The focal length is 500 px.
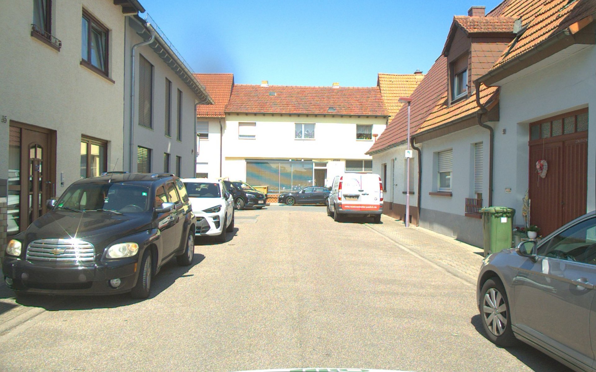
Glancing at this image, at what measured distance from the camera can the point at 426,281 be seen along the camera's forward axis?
8.08 m

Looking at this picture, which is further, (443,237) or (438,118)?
(438,118)

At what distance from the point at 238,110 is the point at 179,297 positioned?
32.3m

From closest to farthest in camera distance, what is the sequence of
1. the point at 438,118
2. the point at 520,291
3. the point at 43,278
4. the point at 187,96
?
the point at 520,291
the point at 43,278
the point at 438,118
the point at 187,96

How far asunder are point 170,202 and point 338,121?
31.0 metres

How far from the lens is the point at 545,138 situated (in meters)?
10.2

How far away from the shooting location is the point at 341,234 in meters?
15.2

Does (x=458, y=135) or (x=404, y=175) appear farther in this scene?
(x=404, y=175)

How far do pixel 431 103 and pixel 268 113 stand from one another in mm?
19598

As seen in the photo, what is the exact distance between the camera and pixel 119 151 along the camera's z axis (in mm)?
14224

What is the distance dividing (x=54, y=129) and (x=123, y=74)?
471 cm

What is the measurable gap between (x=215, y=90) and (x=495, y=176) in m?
31.6

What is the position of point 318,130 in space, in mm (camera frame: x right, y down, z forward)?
(1224, -3871, 38310)

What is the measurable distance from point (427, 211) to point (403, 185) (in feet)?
12.4

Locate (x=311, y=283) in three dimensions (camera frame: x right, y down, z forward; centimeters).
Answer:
(14, 144, 755)

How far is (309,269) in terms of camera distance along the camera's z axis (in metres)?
8.68

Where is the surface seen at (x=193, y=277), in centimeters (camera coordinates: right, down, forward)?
(-178, 147, 817)

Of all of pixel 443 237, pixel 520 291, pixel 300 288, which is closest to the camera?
pixel 520 291

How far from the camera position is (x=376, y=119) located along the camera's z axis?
3843 centimetres

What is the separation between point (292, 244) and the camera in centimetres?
1236

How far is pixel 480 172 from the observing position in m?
13.3

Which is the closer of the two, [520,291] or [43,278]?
[520,291]

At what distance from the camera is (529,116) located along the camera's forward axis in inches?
410
